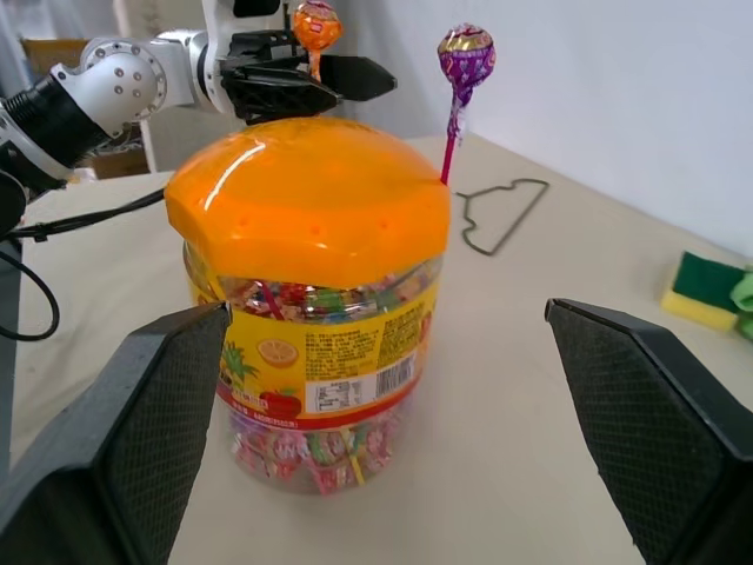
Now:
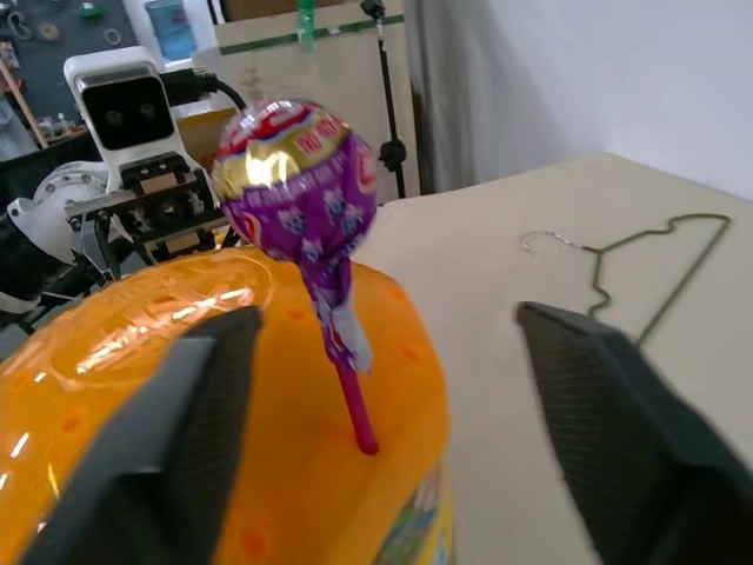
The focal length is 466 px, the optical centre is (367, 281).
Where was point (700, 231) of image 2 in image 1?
[530, 190]
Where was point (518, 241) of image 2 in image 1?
hidden
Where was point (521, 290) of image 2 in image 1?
hidden
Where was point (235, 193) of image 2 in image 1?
moved
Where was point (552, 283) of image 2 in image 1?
hidden
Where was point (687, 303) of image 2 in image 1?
[523, 230]
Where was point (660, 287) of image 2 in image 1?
[507, 221]
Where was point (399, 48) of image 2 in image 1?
hidden
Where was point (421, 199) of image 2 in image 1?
hidden
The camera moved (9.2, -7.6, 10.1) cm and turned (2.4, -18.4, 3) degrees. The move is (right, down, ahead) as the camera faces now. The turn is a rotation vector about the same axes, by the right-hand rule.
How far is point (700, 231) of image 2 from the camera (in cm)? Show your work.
Same point in image 1: (530, 190)
Lens distortion: small
Without the rotation = (530, 190) rotated by (-2.4, 18.4, -3) degrees = (718, 181)
Parallax in y = 181 - 231 = -50 px
Pixels from centre = 181 - 281 = -100 px
Depth = (focal length * move down - pixels from centre * move ahead) / parallax = (466 * (-7.6) - (-100) * 10.1) / (-50) = (-3541.6 - (-1010)) / (-50) = -2531.6 / (-50) = 50.6 cm
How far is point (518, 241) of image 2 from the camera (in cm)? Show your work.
Same point in image 1: hidden, so can't triangulate
Depth ~ 55.4 cm
